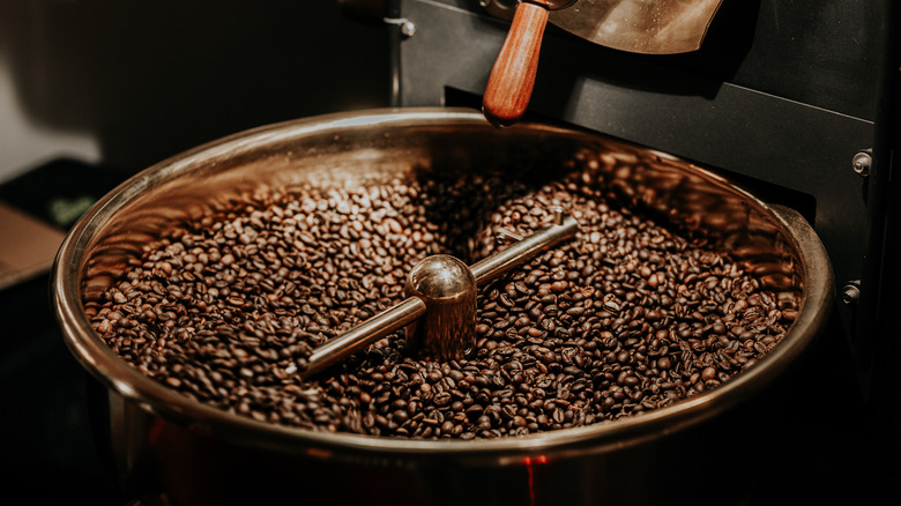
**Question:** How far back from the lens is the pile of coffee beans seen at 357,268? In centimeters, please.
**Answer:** 98.8 centimeters, roughly.

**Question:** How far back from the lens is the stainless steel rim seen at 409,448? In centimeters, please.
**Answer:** 69.0 centimeters, roughly.

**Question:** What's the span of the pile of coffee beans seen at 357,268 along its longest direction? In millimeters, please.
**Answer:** It's 479 millimeters long.

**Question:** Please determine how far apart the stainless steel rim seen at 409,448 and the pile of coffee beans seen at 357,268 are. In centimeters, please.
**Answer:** Around 31.4 centimeters, point to point.

